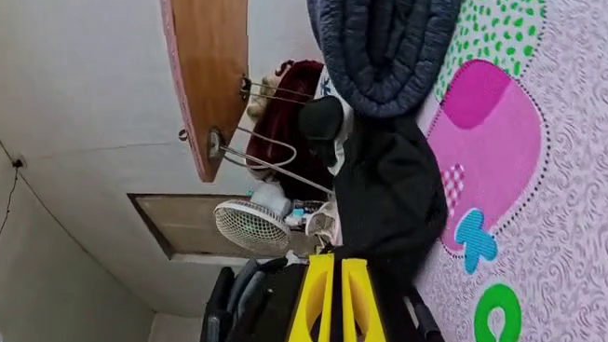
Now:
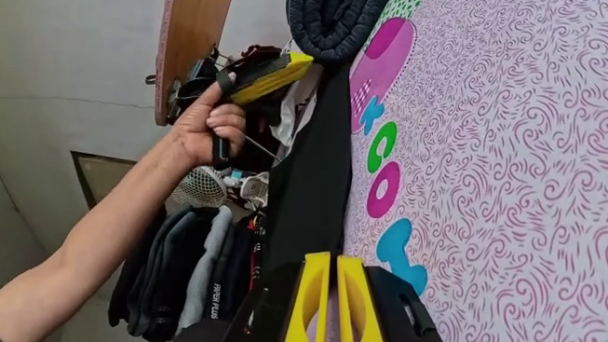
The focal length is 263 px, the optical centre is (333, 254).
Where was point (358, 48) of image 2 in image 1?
[427, 94]
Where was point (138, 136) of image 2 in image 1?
[190, 170]
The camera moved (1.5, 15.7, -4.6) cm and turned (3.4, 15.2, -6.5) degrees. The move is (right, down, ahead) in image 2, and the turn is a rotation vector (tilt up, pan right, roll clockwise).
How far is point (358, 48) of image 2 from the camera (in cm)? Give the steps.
In image 1: (427, 94)
Lens distortion: too large to triangulate
Estimated depth ≈ 32.6 cm
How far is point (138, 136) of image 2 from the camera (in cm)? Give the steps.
In image 1: (190, 170)
Lens distortion: too large to triangulate
Estimated depth ≈ 119.4 cm
